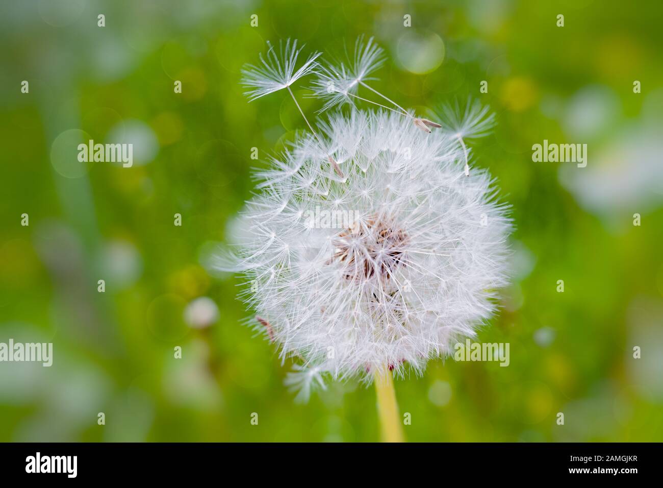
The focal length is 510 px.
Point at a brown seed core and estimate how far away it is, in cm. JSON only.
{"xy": [370, 248], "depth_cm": 7.7}
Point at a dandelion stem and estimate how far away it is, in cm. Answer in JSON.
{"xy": [388, 408], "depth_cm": 8.6}
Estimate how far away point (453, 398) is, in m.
0.110
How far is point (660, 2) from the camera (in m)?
0.110
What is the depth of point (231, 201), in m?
0.109
